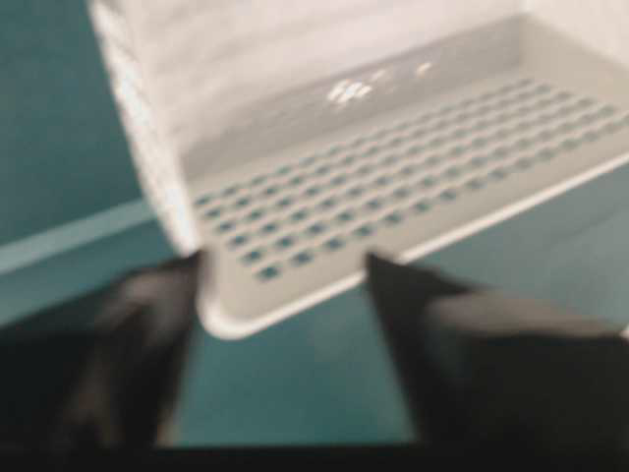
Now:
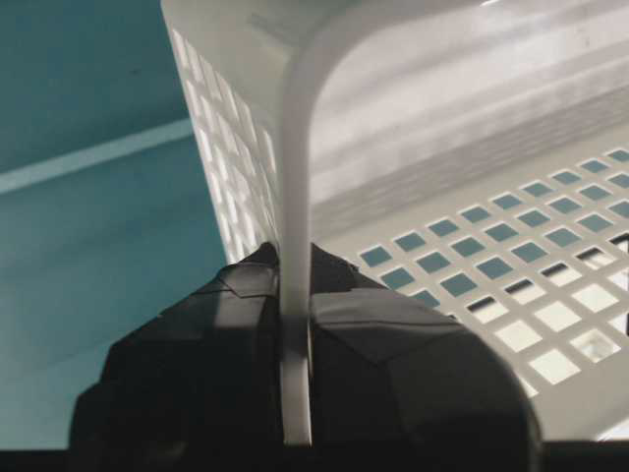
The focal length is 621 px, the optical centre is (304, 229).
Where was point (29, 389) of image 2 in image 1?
out of view
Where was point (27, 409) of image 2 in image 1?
out of view
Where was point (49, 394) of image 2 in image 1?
out of view
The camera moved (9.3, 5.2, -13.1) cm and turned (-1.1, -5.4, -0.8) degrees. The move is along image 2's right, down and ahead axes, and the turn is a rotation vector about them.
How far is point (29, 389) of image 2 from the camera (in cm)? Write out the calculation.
In image 1: out of view, so can't triangulate
Estimated depth: about 54.7 cm
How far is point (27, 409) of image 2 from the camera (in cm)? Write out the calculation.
In image 1: out of view, so can't triangulate
Estimated depth: about 55.4 cm
